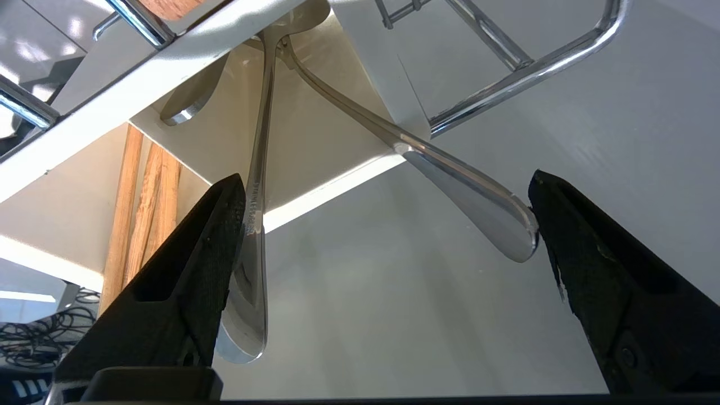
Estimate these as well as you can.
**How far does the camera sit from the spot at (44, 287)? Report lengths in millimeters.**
About 625 millimeters.

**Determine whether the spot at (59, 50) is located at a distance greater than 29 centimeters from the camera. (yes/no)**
Yes.

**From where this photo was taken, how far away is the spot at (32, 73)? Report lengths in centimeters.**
About 60.2 centimeters.

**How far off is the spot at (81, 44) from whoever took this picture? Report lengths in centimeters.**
About 58.1 centimeters.

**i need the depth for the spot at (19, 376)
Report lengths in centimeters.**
About 110.6 centimeters.

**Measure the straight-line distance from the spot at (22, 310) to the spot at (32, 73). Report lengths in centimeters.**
About 40.8 centimeters.

